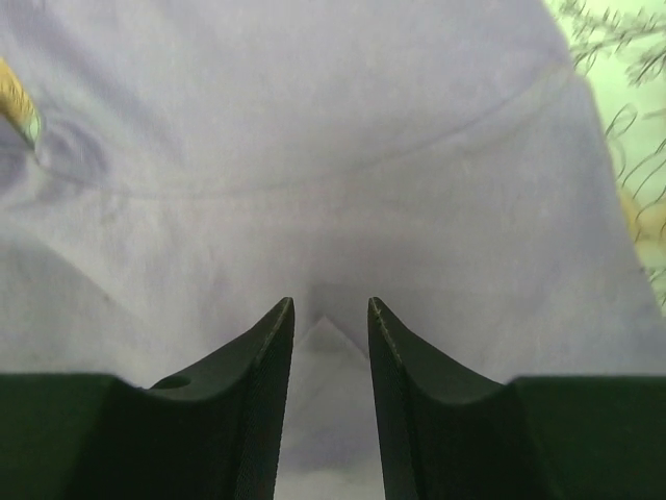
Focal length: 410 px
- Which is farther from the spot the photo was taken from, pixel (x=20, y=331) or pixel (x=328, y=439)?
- Pixel (x=20, y=331).
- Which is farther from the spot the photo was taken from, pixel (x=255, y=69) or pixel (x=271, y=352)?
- Pixel (x=255, y=69).
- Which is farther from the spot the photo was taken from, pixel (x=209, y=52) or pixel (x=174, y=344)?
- Pixel (x=174, y=344).
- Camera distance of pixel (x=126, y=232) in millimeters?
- 191 millimetres.
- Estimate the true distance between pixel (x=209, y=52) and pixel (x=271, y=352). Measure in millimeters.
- 134 millimetres.
